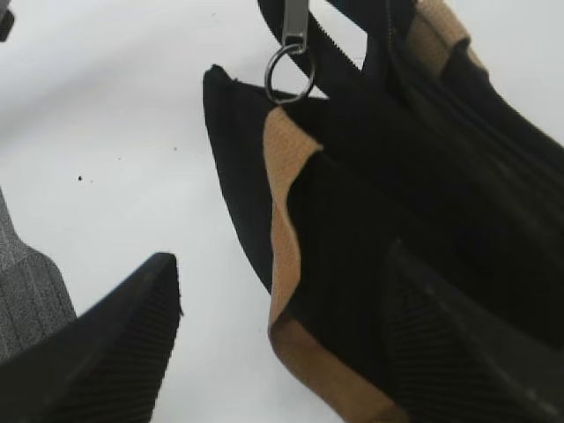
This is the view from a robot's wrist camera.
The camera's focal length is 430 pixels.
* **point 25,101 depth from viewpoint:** 48.1 centimetres
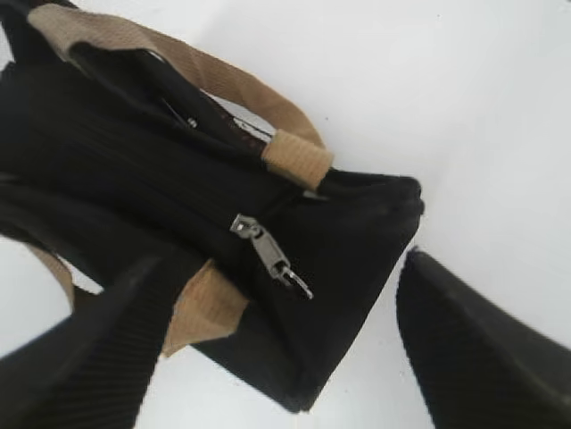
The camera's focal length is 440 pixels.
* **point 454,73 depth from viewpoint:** 35.4 centimetres
